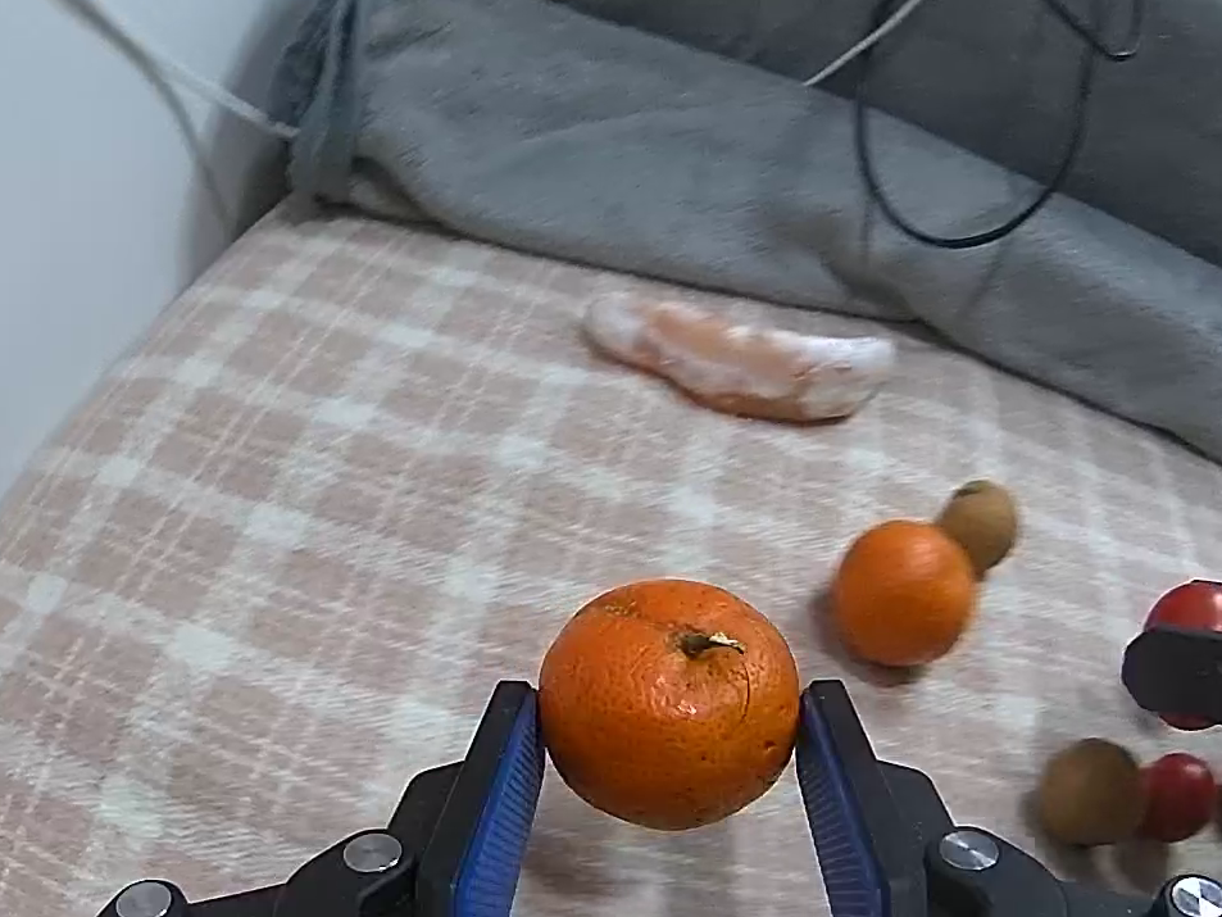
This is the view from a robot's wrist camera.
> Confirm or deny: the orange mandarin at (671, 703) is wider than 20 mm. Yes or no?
yes
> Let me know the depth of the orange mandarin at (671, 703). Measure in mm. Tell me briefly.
About 104 mm from the camera.
